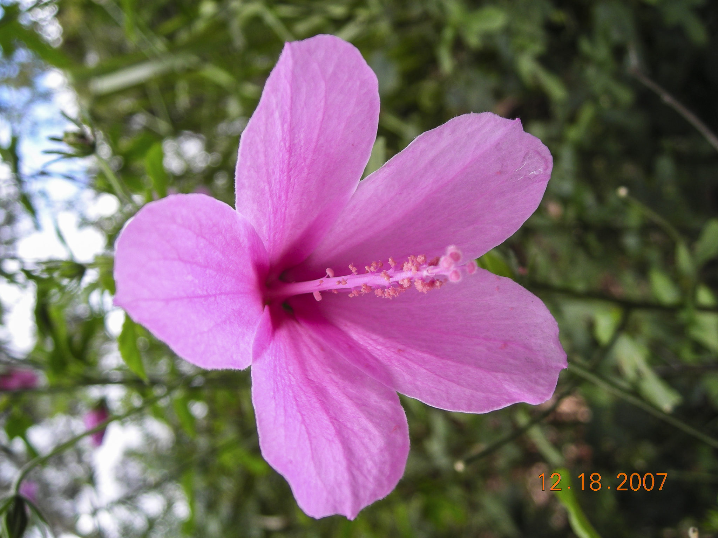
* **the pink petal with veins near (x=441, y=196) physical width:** 2.4 cm
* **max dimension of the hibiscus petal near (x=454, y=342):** 5.2 cm
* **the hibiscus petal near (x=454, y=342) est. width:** 2.4 cm
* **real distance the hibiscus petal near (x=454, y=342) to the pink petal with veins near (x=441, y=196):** 2.8 cm
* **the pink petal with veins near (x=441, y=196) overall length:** 5.3 cm
